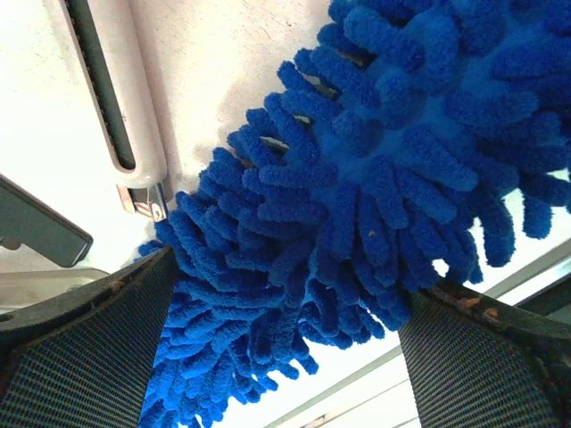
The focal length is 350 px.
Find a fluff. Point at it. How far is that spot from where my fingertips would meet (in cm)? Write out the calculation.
Where the fingertips would meet: pixel (280, 259), depth ~ 14.9 cm
Fluff: pixel (426, 107), depth ~ 9.7 cm
Ahead = object depth - fingertip depth = 9.7 - 14.9 = -5.2 cm
Right of the fingertips ~ 4.1 cm
Down from the fingertips ~ -4.8 cm
Total distance = sqrt(ahead**2 + right**2 + down**2) = sqrt((-5.2)**2 + 4.1**2 + (-4.8)**2) = 8.2 cm
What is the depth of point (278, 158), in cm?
11.7
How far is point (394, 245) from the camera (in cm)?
11.0
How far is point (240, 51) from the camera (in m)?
0.12
